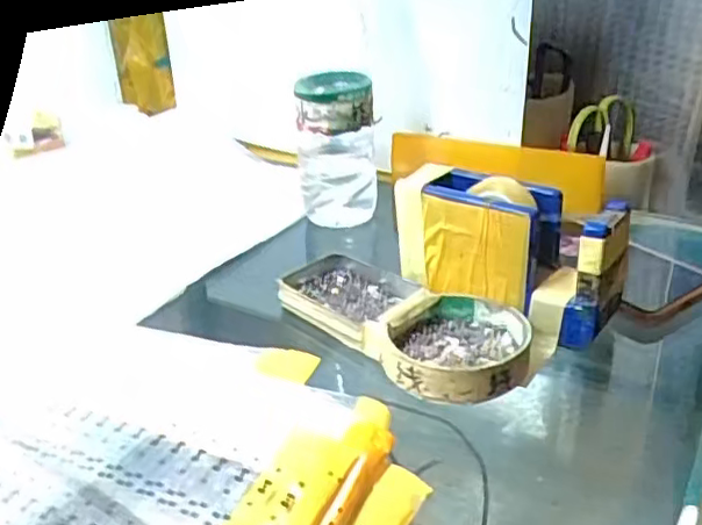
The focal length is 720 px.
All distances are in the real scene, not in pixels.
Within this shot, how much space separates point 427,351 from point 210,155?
16.85 inches

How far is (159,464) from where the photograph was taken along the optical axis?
295 mm

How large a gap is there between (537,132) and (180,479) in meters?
0.515

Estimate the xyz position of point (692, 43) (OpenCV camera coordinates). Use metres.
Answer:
(0.300, -0.192, 0.630)

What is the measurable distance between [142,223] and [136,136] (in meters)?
0.095

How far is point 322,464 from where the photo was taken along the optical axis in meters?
0.300

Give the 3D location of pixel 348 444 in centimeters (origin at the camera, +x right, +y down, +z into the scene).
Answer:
(-0.1, 8.0, 31.4)

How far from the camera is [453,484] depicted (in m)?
0.558

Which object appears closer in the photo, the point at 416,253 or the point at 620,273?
the point at 620,273

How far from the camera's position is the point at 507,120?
69.1 cm

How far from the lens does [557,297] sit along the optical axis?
417 mm

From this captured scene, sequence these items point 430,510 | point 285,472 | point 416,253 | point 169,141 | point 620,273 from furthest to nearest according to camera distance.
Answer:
point 169,141 > point 430,510 > point 416,253 > point 620,273 > point 285,472

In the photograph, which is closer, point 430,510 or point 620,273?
point 620,273

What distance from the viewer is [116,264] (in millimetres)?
801

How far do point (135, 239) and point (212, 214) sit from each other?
0.307ft

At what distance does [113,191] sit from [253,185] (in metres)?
0.155

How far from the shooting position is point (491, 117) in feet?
2.320

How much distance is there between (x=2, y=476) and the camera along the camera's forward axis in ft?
0.972

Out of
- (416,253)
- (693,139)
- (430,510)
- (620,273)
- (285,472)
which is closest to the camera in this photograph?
(285,472)

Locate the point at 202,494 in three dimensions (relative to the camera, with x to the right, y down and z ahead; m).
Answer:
(-0.058, 0.090, 0.280)

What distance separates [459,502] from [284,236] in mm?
254

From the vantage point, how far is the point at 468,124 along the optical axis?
0.750m
